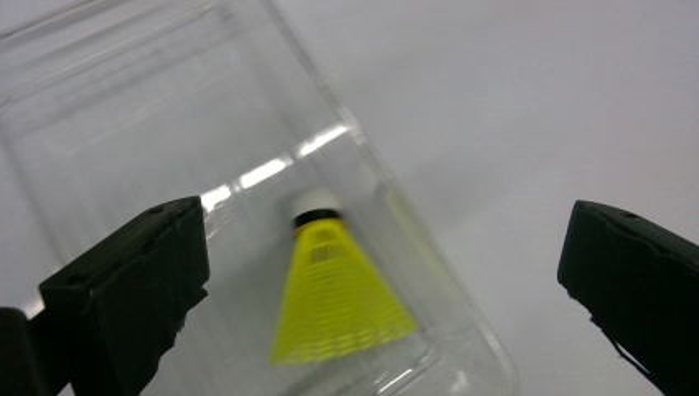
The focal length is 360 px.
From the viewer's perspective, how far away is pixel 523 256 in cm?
20.3

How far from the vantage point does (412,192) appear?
0.682 feet

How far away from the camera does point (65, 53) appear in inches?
8.47

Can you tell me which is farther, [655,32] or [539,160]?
[655,32]

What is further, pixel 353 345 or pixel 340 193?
pixel 340 193

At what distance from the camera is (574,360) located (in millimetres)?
192

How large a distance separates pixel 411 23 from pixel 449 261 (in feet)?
0.504

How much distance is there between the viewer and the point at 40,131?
20.4 centimetres

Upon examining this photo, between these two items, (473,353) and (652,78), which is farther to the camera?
(652,78)

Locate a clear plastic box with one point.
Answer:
(165,99)

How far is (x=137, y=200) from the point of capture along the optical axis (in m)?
0.198

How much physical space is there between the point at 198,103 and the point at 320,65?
77mm

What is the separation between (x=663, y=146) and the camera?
0.736 ft

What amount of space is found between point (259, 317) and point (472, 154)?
0.153 m

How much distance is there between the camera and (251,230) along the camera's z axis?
7.79 inches

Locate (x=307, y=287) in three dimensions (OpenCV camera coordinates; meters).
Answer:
(-0.021, 0.045, 0.180)

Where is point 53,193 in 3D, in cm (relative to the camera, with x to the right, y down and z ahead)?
(-16.4, -0.3, 19.6)

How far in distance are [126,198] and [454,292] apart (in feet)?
0.620

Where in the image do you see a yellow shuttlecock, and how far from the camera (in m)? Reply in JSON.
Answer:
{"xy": [333, 289], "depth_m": 0.181}
